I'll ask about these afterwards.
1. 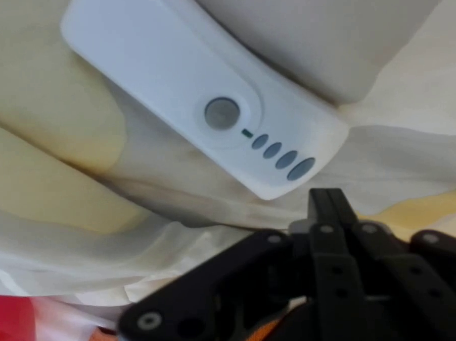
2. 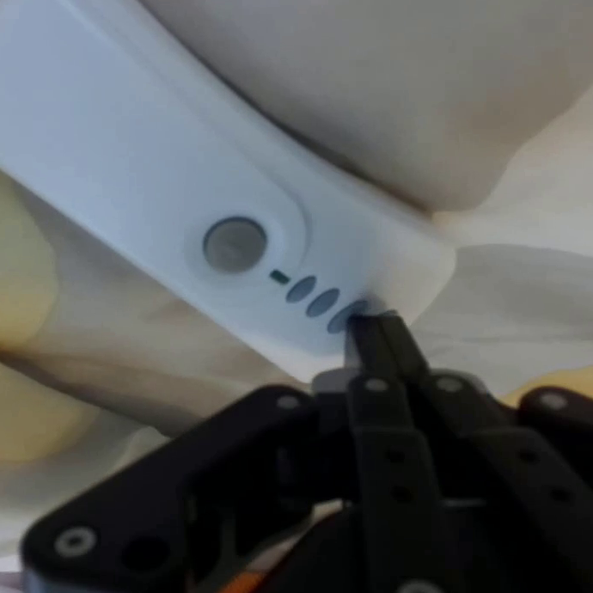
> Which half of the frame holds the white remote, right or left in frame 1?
left
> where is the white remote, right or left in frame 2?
left
